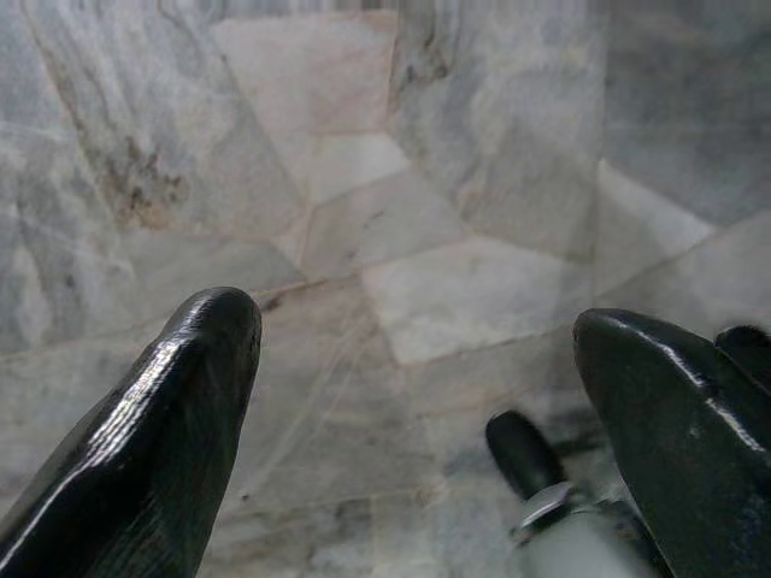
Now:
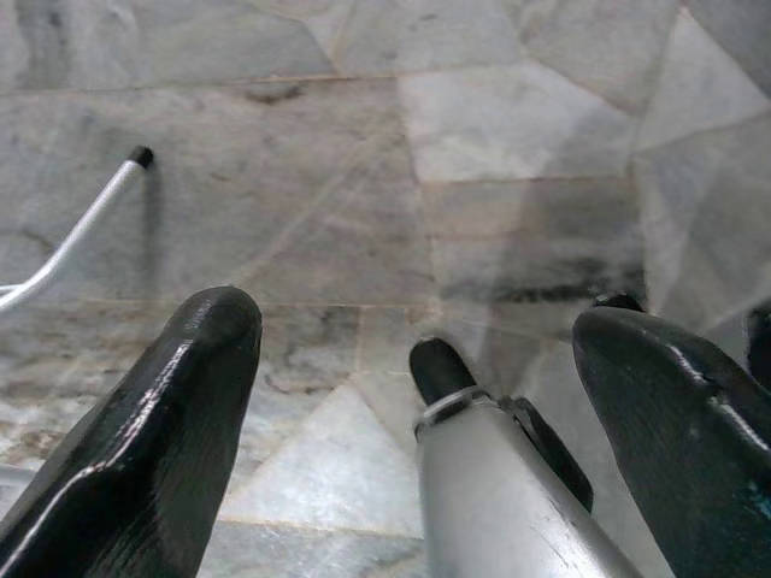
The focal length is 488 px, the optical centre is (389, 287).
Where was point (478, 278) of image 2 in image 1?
[476, 449]
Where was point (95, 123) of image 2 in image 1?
[110, 363]
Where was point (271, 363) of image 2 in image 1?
[295, 568]
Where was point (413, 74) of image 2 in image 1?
[374, 267]
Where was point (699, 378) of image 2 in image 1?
on the gripper
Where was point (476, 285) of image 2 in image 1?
[475, 457]
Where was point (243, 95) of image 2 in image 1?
hidden
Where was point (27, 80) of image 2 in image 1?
[51, 336]
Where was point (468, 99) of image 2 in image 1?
[428, 280]
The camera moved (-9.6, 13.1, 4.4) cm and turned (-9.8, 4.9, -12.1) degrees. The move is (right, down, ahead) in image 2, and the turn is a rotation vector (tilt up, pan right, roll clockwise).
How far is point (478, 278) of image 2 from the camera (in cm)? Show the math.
Match in image 1: (476, 449)
Lens distortion: small
Without the rotation = (476, 449) rotated by (9.8, -4.9, 12.1) degrees = (406, 369)
Shift in y = 369 - 278 = 91 px
Pixels from centre = 369 - 287 = 82 px
Depth = (focal length · move down - pixels from centre · move ahead) / shift = (488 · 13.1 - 82 · 4.4) / 91 = (6392.8 - 360.8) / 91 = 6032 / 91 = 66.3 cm
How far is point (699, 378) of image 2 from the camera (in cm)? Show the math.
Match in image 1: it moves with the camera, so can't triangulate
Depth by eye ≈ 6.6 cm
